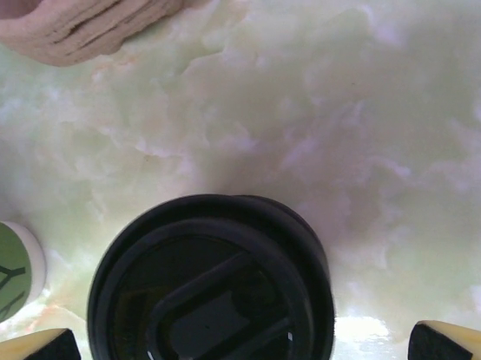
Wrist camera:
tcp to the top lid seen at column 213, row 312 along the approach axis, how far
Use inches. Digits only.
0.9
